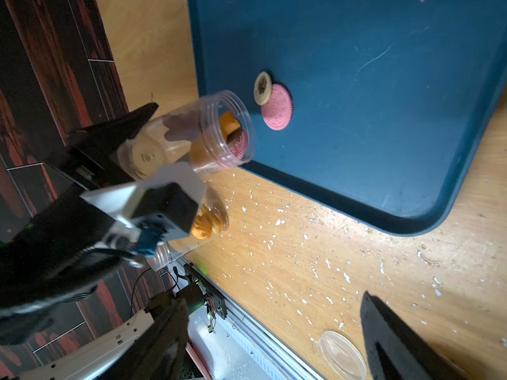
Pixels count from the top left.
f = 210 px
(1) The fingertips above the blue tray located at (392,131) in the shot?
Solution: No.
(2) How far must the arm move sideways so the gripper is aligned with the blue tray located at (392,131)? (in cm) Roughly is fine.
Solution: Roughly 9 cm to the right.
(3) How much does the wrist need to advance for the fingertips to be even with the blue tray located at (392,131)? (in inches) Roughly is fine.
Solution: Something like 4 in.
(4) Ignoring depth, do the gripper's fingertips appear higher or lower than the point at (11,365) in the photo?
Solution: In the photo, the gripper's fingertips appear higher than the point at (11,365).
